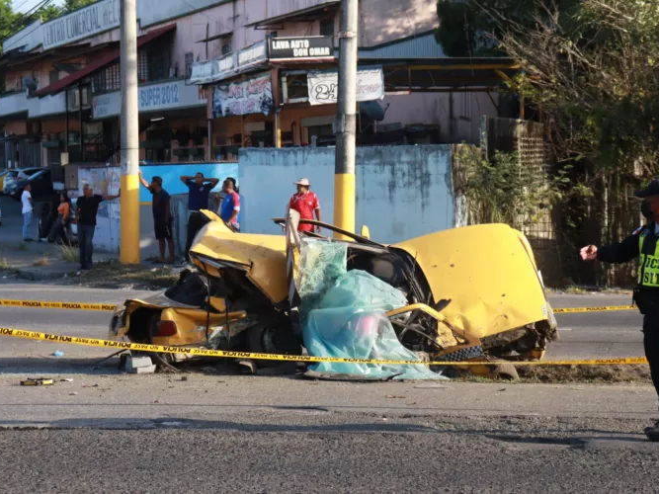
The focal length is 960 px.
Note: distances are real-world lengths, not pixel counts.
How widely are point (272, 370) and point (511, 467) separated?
3719mm

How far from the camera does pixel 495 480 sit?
530 cm

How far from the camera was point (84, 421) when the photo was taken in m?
6.69

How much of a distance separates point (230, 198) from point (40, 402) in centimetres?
971

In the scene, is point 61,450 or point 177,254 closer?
point 61,450

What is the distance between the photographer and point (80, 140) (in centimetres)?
4328

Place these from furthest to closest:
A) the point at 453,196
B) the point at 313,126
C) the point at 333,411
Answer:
the point at 313,126 > the point at 453,196 > the point at 333,411

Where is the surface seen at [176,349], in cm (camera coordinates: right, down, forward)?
(-135, 90, 849)

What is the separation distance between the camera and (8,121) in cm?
5492

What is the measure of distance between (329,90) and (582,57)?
473 centimetres

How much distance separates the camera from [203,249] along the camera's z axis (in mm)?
8724

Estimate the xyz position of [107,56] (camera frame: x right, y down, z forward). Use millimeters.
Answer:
(-8778, -7510, 37915)

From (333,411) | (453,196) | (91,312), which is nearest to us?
(333,411)

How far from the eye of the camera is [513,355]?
363 inches

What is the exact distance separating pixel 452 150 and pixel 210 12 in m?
21.5

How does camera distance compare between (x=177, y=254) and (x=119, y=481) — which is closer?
(x=119, y=481)

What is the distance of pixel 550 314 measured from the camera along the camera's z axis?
8857mm

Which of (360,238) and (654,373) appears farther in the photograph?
(360,238)

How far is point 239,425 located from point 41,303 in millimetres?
4461

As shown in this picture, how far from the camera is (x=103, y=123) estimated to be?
43.8 m

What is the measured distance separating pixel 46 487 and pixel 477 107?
23348 mm

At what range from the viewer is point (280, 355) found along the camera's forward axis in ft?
28.5

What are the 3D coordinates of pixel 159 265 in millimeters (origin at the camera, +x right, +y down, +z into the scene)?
(-3311, 356, 18710)
